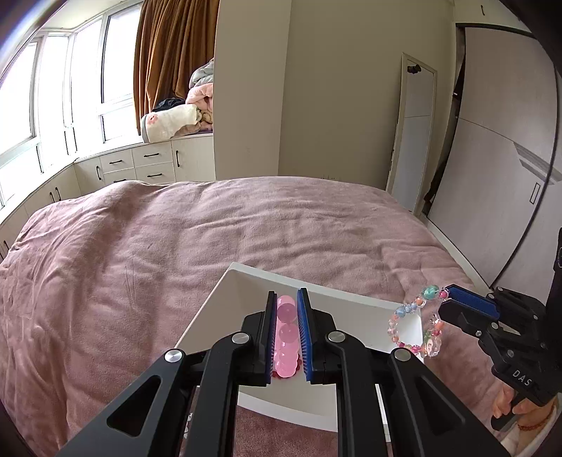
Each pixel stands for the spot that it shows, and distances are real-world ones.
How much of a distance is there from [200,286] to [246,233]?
0.604 feet

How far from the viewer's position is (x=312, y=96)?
1.041 m

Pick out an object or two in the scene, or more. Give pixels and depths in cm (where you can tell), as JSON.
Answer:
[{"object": "pink bead bracelet", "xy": [286, 330]}, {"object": "pink blanket", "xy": [141, 253], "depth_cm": 40.6}, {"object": "white box", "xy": [225, 299], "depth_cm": 30.2}]

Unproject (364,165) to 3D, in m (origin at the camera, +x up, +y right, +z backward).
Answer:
(0.540, 0.571, -1.374)

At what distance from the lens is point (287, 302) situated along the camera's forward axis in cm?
12.2

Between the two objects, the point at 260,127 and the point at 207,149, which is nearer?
the point at 260,127

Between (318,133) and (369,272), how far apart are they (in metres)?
1.060

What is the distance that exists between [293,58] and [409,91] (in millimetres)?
881

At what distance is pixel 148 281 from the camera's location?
0.358m

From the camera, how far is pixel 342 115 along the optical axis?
113.7 cm

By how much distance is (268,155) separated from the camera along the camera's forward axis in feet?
3.870

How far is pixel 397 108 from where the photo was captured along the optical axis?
1.128m

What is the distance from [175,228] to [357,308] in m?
0.456

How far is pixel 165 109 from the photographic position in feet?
3.890

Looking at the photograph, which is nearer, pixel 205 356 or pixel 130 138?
pixel 205 356

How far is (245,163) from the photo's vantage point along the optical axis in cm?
119.0

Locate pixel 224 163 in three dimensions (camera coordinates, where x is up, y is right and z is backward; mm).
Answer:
(459, -341, -1171)

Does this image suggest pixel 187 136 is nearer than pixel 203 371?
No
